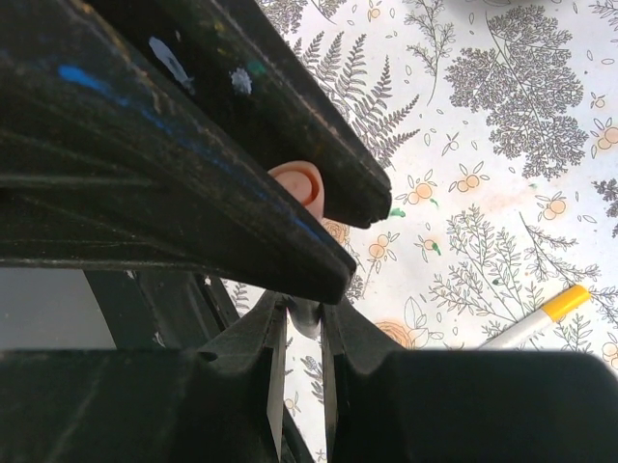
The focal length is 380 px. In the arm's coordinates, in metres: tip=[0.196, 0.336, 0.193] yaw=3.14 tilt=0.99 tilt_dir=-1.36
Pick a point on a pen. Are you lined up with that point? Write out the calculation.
Pen: at (567, 301)
Going straight down, the gripper lands at: (372, 275)
Error right in the image ≈ 0.138 m
Error up in the image ≈ -0.018 m
Image right, in the arm's axes = (cos(yaw), sin(yaw)) = (cos(3.14), sin(3.14)) = (-1.000, 0.002)
Image up, in the arm's axes = (-sin(yaw), cos(yaw)) = (-0.002, -1.000)
Move = error right × image right + error up × image up = 0.138 × (-1.000, 0.002) + (-0.018) × (-0.002, -1.000) = (-0.138, 0.018) m
Target = tip + move = (0.196, 0.336) + (-0.138, 0.018) = (0.058, 0.354) m
Distance to move = √((-0.138)² + 0.018²) = 0.139 m
Lined up (within 0.02 m)? 0.139 ≥ 0.02, so no
